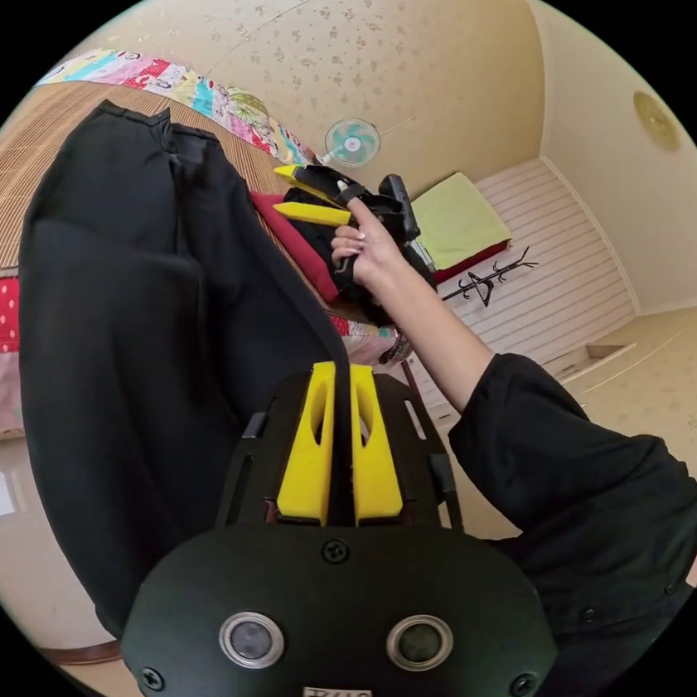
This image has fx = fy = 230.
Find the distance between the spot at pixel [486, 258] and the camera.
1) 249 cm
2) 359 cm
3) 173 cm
1)
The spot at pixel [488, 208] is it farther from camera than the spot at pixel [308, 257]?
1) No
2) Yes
2)
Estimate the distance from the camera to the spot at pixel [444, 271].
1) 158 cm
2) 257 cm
2)
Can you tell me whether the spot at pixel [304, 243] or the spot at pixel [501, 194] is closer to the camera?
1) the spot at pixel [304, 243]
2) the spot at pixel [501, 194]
1)
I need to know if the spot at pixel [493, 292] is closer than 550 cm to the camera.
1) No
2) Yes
2)
